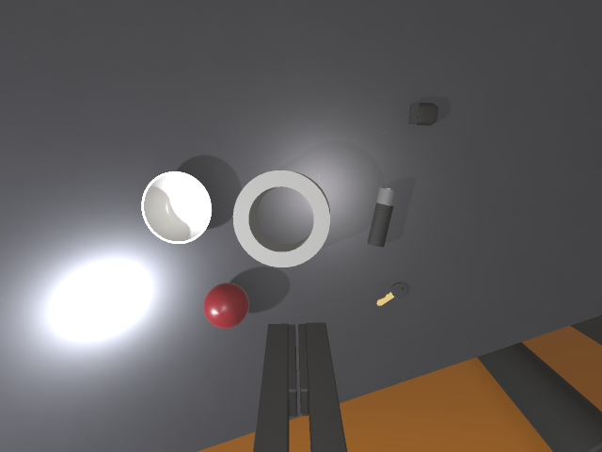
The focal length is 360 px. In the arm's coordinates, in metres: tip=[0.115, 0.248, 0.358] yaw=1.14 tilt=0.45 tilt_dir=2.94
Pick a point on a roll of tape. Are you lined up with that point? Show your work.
Roll of tape: pixel (255, 234)
Where the gripper would land: (322, 223)
Error right in the picture ≈ -0.081 m
Error up in the picture ≈ -0.013 m
Picture right, in the arm's axes = (cos(yaw), sin(yaw)) = (cos(1.14), sin(1.14)) = (0.418, 0.909)
Picture up, in the arm's axes = (-sin(yaw), cos(yaw)) = (-0.909, 0.418)
Move = error right * picture right + error up * picture up = -0.081 * (0.418, 0.909) + (-0.013) * (-0.909, 0.418) = (-0.022, -0.079) m
Target = tip + move = (0.115, 0.248) + (-0.022, -0.079) = (0.093, 0.169) m
Distance to move = sqrt((-0.022)^2 + (-0.079)^2) = 0.082 m
Lined up (within 0.02 m)? 0.082 >= 0.02, so no
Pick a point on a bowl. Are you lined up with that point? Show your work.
Bowl: pixel (176, 207)
Where the gripper would land: (322, 223)
Error right in the picture ≈ -0.192 m
Error up in the picture ≈ 0.017 m
Picture right, in the arm's axes = (cos(yaw), sin(yaw)) = (cos(1.14), sin(1.14)) = (0.418, 0.909)
Picture up, in the arm's axes = (-sin(yaw), cos(yaw)) = (-0.909, 0.418)
Move = error right * picture right + error up * picture up = -0.192 * (0.418, 0.909) + 0.017 * (-0.909, 0.418) = (-0.096, -0.167) m
Target = tip + move = (0.115, 0.248) + (-0.096, -0.167) = (0.019, 0.081) m
Distance to move = sqrt((-0.096)^2 + (-0.167)^2) = 0.193 m
Lined up (within 0.02 m)? 0.193 >= 0.02, so no
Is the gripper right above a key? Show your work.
Key: pixel (393, 293)
Where the gripper would land: (322, 223)
Error right in the picture ≈ 0.087 m
Error up in the picture ≈ -0.096 m
Picture right, in the arm's axes = (cos(yaw), sin(yaw)) = (cos(1.14), sin(1.14)) = (0.418, 0.909)
Picture up, in the arm's axes = (-sin(yaw), cos(yaw)) = (-0.909, 0.418)
Move = error right * picture right + error up * picture up = 0.087 * (0.418, 0.909) + (-0.096) * (-0.909, 0.418) = (0.124, 0.039) m
Target = tip + move = (0.115, 0.248) + (0.124, 0.039) = (0.239, 0.287) m
Distance to move = sqrt(0.124^2 + 0.039^2) = 0.130 m
Lined up (within 0.02 m)? 0.130 >= 0.02, so no
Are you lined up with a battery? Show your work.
Battery: pixel (382, 217)
Where the gripper would land: (322, 223)
Error right in the picture ≈ 0.070 m
Error up in the picture ≈ 0.004 m
Picture right, in the arm's axes = (cos(yaw), sin(yaw)) = (cos(1.14), sin(1.14)) = (0.418, 0.909)
Picture up, in the arm's axes = (-sin(yaw), cos(yaw)) = (-0.909, 0.418)
Move = error right * picture right + error up * picture up = 0.070 * (0.418, 0.909) + 0.004 * (-0.909, 0.418) = (0.026, 0.065) m
Target = tip + move = (0.115, 0.248) + (0.026, 0.065) = (0.141, 0.313) m
Distance to move = sqrt(0.026^2 + 0.065^2) = 0.070 m
Lined up (within 0.02 m)? 0.070 >= 0.02, so no
